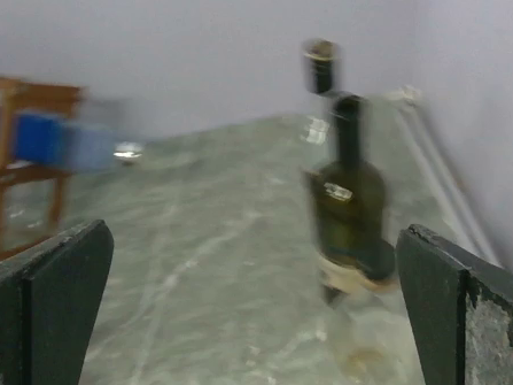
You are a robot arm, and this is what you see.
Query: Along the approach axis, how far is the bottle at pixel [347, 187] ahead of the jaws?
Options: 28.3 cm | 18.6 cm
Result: 18.6 cm
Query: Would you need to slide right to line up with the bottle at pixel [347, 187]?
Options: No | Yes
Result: Yes
